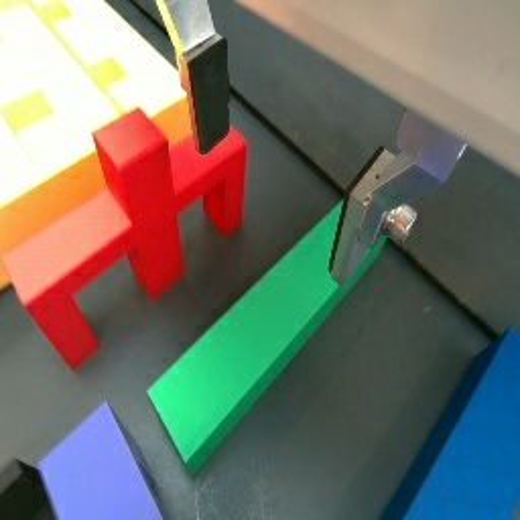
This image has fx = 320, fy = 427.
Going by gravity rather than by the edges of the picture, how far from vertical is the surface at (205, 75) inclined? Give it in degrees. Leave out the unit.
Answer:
2
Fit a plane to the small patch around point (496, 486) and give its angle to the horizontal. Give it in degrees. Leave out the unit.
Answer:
2
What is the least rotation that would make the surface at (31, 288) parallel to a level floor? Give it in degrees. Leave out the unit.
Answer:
2
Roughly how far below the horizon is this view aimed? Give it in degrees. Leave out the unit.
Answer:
54
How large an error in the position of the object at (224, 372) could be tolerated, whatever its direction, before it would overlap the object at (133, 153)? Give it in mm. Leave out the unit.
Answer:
55
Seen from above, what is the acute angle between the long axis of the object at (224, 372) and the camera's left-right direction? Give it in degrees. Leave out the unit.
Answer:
42
